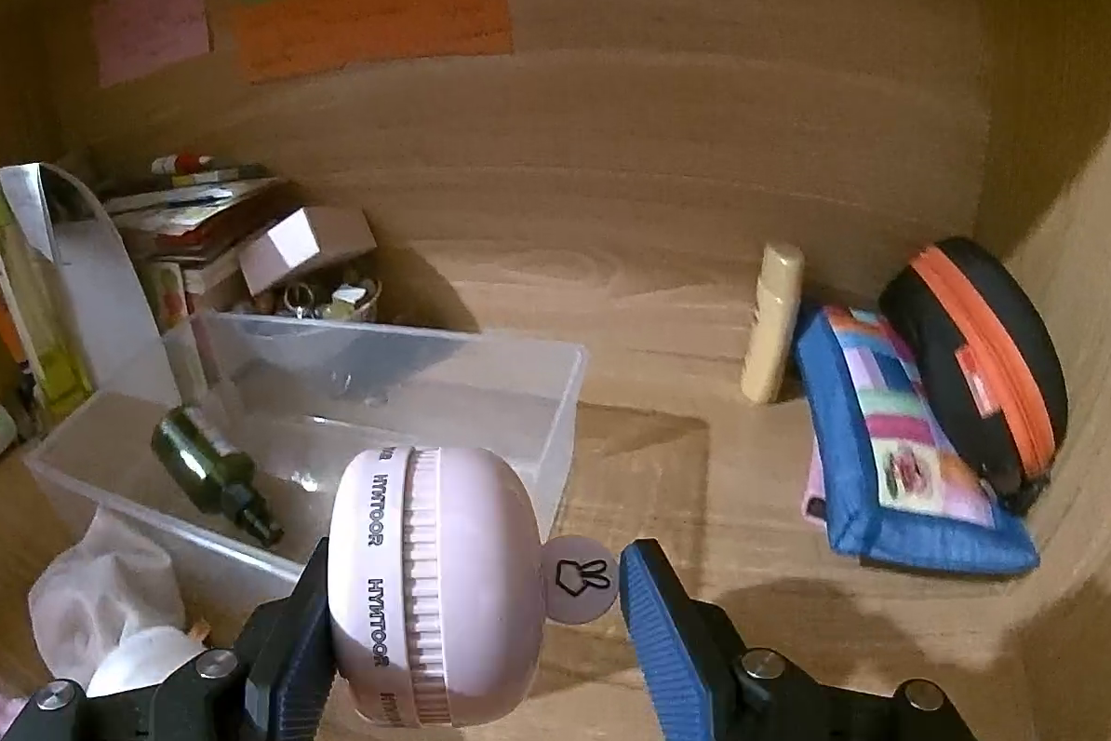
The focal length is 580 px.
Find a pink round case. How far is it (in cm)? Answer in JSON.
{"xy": [437, 585], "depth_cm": 8.8}
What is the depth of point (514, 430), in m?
0.313
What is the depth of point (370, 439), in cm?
34.9
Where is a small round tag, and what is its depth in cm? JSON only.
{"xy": [582, 578], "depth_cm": 11.1}
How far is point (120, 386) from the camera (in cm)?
28.5
